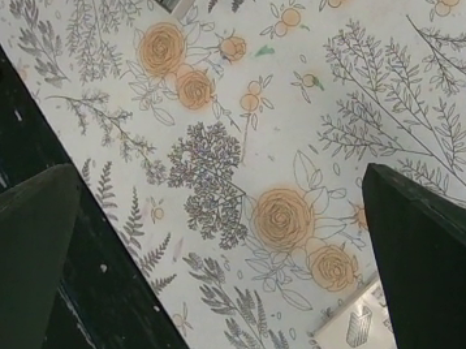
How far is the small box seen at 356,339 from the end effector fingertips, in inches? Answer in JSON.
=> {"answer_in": 7.3}
